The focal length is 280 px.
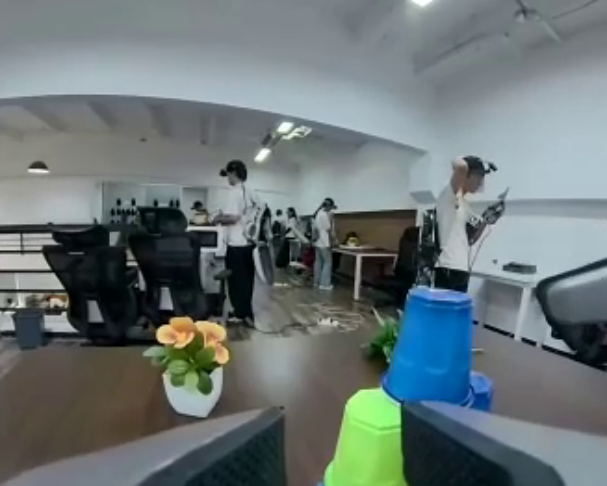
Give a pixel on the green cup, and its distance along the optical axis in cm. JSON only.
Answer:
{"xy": [368, 455], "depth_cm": 14.9}

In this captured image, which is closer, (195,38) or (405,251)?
(195,38)

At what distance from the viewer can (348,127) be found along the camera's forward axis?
2879 millimetres

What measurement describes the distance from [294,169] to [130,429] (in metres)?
5.81

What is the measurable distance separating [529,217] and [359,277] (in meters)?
2.38

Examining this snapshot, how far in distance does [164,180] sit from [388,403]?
5.45 metres

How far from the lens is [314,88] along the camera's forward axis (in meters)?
2.74

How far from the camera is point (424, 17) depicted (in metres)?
2.32

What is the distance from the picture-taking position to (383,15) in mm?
2356

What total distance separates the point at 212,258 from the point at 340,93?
85.21 inches

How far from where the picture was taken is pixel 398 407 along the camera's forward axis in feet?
0.54

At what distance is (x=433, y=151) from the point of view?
10.545 ft

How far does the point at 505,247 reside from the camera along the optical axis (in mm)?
2415

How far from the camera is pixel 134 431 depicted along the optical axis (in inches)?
12.27

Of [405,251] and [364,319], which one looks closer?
[364,319]

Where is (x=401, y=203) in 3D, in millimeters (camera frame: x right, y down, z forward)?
(1416, -596, 3896)

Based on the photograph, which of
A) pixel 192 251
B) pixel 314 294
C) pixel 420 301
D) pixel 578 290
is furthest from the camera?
pixel 314 294

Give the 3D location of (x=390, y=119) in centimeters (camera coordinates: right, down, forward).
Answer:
(98.2, -145.3, 303.5)
